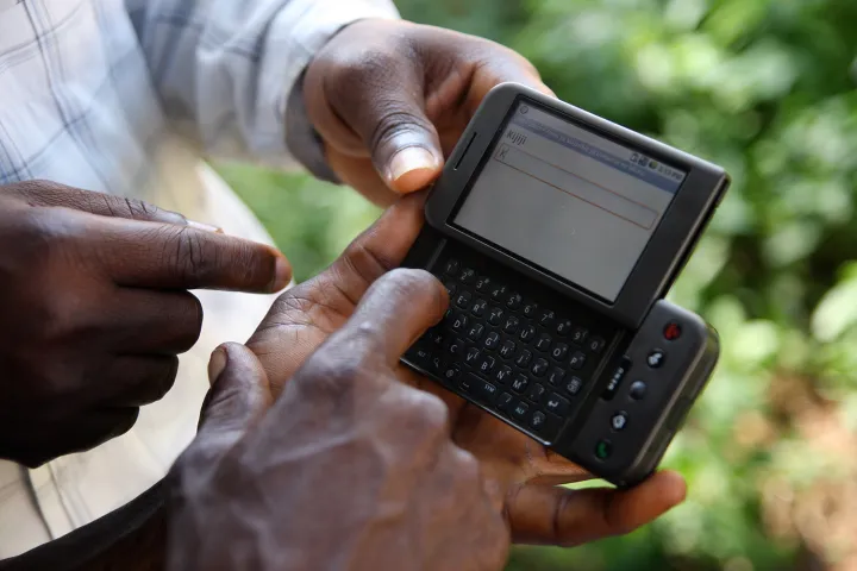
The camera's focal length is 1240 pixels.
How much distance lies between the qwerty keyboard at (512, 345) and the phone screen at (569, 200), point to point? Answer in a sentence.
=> The real-world distance between the qwerty keyboard at (512, 345) and the phone screen at (569, 200) is approximately 5 centimeters.
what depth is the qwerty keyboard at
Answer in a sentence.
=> The distance from the camera to the qwerty keyboard is 41 centimeters.
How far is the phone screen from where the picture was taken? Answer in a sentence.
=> The phone screen appears at a camera distance of 41 centimeters.
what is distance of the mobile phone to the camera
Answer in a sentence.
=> In this image, the depth of the mobile phone is roughly 41 centimeters.
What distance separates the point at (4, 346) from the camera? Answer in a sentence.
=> The photo places the point at (4, 346) at a depth of 36 centimeters.
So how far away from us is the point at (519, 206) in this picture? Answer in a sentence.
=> The distance from the camera to the point at (519, 206) is 42 centimeters.
